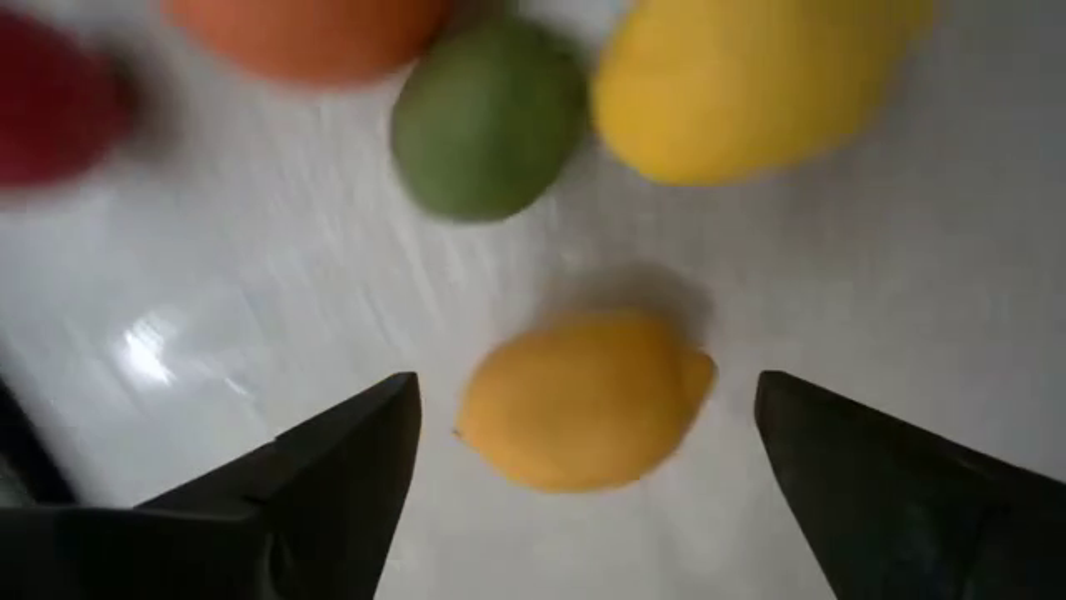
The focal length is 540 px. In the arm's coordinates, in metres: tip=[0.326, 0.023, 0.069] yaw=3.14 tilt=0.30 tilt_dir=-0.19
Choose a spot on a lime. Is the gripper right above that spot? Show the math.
Lime: at (485, 119)
Where the gripper would land: (612, 349)
Offset right in the image: about -0.027 m
Offset up in the image: about 0.055 m
Image right, in the arm's axes = (cos(yaw), sin(yaw)) = (cos(3.14), sin(3.14)) = (-1.000, 0.002)
Image up, in the arm's axes = (-sin(yaw), cos(yaw)) = (-0.002, -1.000)
Move = offset right * image right + offset up * image up = -0.027 * (-1.000, 0.002) + 0.055 * (-0.002, -1.000) = (0.027, -0.055) m
Goal = tip + move = (0.326, 0.023) + (0.027, -0.055) = (0.353, -0.032) m
Length of the move = sqrt(0.027^2 + (-0.055)^2) = 0.061 m
Lined up (within 0.02 m)? 0.061 >= 0.02, so no
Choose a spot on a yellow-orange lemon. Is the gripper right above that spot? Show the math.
Yellow-orange lemon: at (582, 400)
Where the gripper would land: (612, 349)
Offset right in the image: about -0.005 m
Offset up in the image: about -0.011 m
Image right, in the arm's axes = (cos(yaw), sin(yaw)) = (cos(3.14), sin(3.14)) = (-1.000, 0.002)
Image up, in the arm's axes = (-sin(yaw), cos(yaw)) = (-0.002, -1.000)
Move = offset right * image right + offset up * image up = -0.005 * (-1.000, 0.002) + (-0.011) * (-0.002, -1.000) = (0.005, 0.011) m
Goal = tip + move = (0.326, 0.023) + (0.005, 0.011) = (0.331, 0.034) m
Length of the move = sqrt(0.005^2 + 0.011^2) = 0.012 m
Lined up (within 0.02 m)? 0.012 < 0.02, so yes
